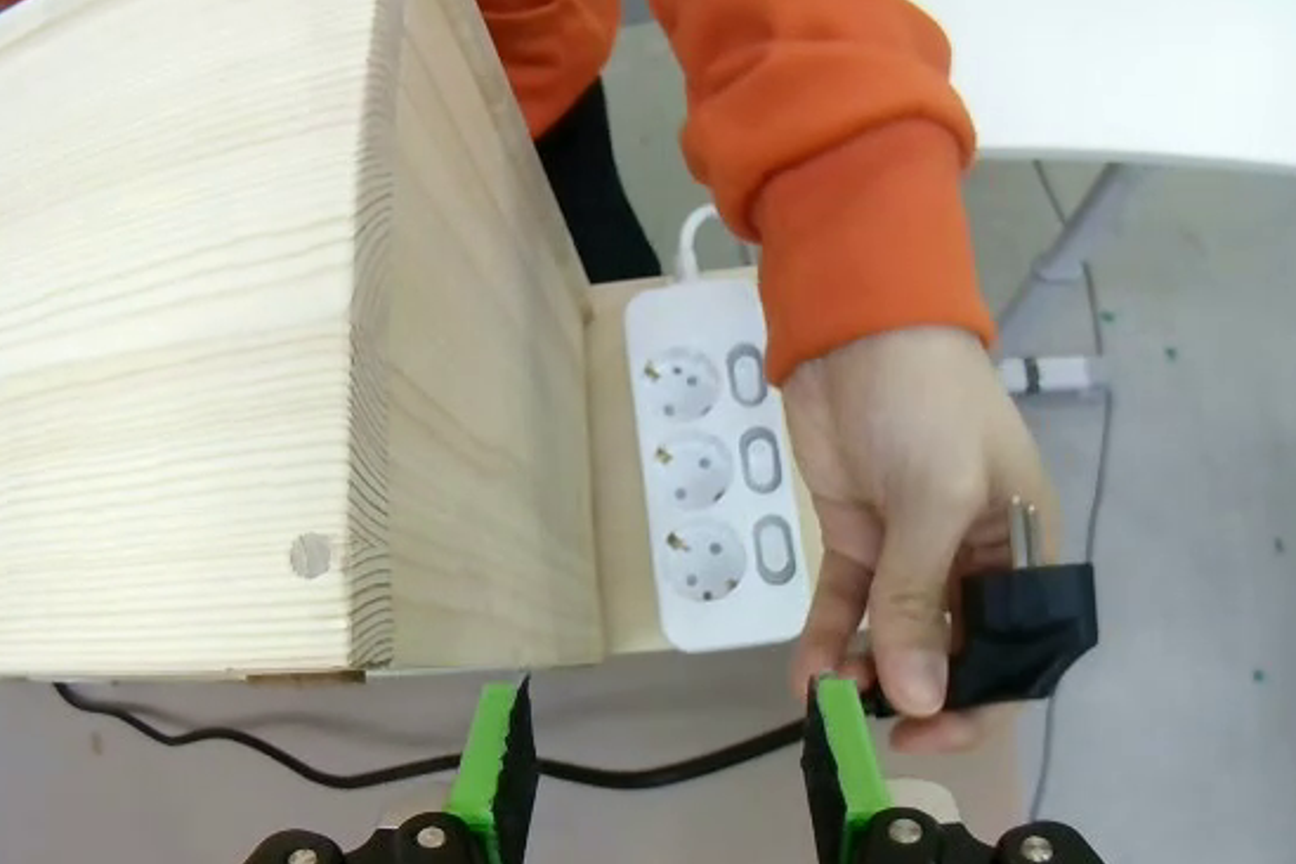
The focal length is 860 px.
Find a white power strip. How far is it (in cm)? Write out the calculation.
Pixel: (714, 449)
Endpoints: (693, 282), (740, 645)
Size in the image = sqrt((740 - 693)^2 + (645 - 282)^2) = 366 px
Physical size ≈ 17.8 cm
Distance from the camera = focal length * physical size / size in the image = 860 * 17.8 / 366 = 41.8 cm
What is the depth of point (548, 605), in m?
0.296
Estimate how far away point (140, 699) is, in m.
0.493
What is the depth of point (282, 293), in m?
0.151
